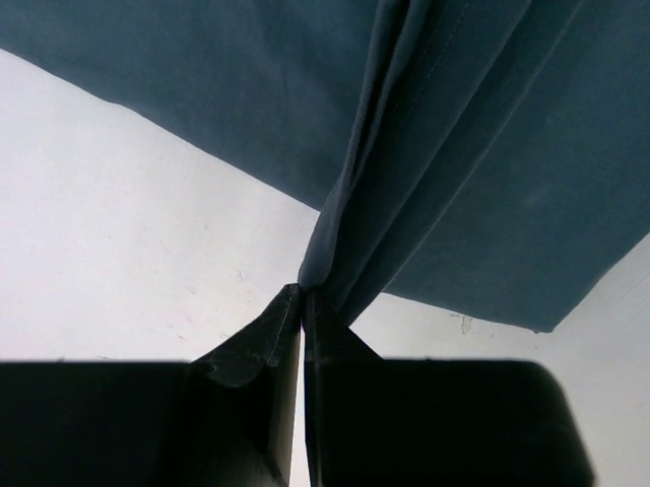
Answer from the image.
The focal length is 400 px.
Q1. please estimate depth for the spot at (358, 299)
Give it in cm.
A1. Measured from the camera, the spot at (358, 299) is 16.0 cm away.

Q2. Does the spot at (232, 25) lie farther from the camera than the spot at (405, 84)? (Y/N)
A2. Y

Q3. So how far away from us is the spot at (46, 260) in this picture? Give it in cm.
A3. The range from the camera to the spot at (46, 260) is 30.7 cm.

